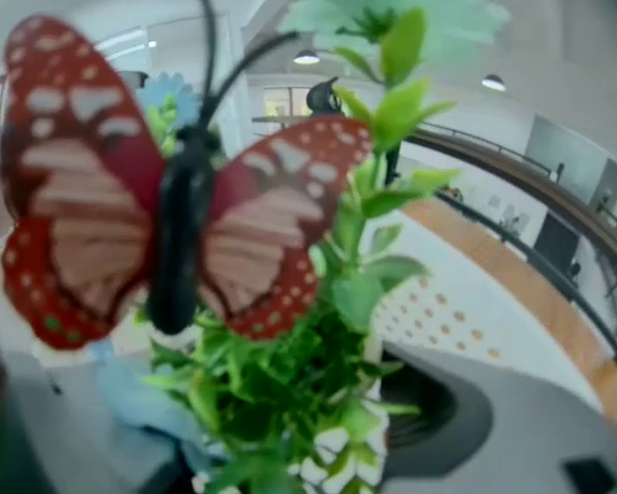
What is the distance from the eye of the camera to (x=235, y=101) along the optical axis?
1863 mm

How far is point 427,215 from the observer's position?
1.797ft

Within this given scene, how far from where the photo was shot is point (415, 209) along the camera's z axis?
22.51 inches

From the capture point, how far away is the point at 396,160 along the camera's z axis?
0.857 meters

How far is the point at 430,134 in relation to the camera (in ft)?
2.130

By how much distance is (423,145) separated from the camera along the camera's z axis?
696mm
